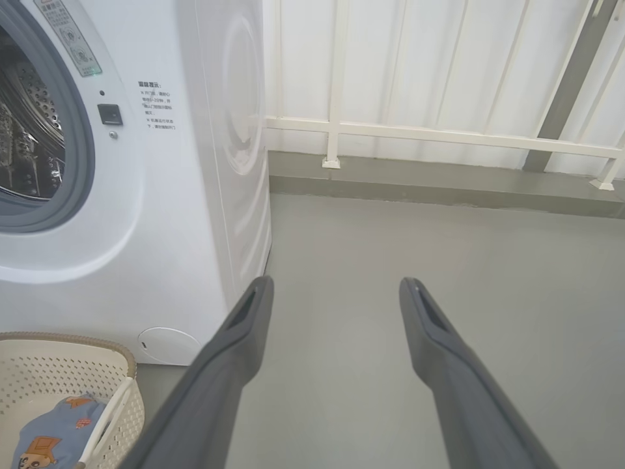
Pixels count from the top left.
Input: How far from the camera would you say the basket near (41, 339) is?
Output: 49.7 cm
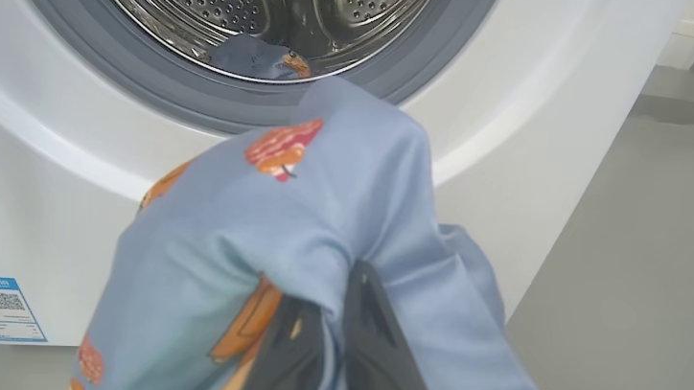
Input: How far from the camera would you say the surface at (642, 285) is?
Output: 73.8 cm
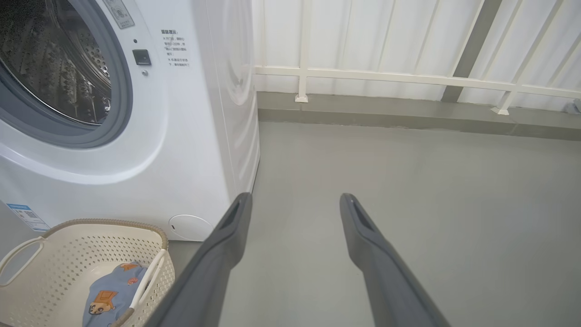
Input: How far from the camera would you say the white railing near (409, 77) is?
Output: 112.4 cm
